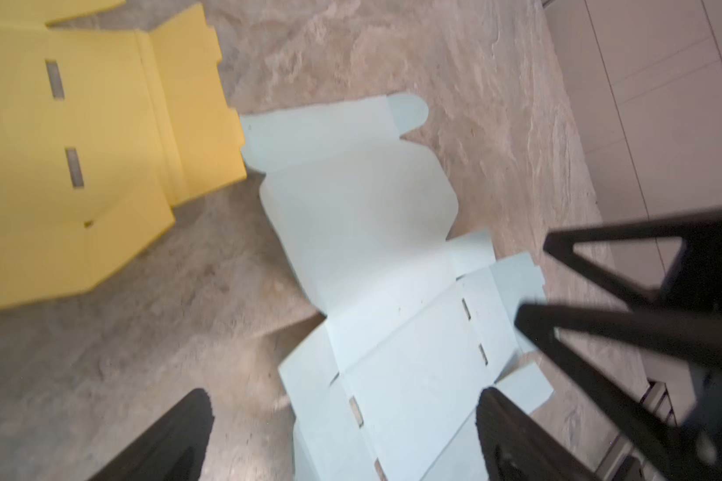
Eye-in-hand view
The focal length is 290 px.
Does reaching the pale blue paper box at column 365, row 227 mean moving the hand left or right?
right
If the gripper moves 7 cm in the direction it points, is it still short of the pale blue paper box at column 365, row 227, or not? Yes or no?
yes
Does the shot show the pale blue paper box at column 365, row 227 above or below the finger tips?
above
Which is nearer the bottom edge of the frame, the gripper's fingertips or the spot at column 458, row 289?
the gripper's fingertips
